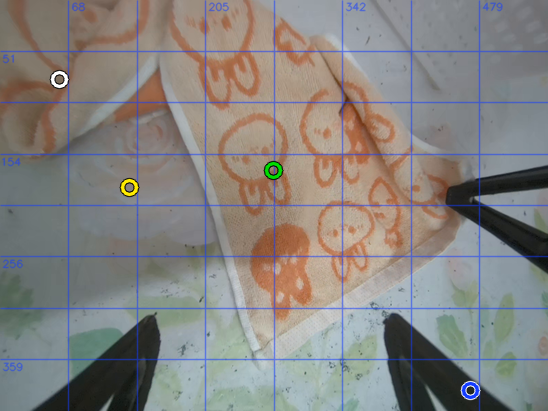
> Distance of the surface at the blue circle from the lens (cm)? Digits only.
6.2
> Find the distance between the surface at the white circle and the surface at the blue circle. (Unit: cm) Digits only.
21.1
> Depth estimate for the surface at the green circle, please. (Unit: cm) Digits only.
17.3
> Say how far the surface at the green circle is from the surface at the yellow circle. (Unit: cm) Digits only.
9.7
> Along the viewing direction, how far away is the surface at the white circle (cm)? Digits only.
12.4
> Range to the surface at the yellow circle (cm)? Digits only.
15.0
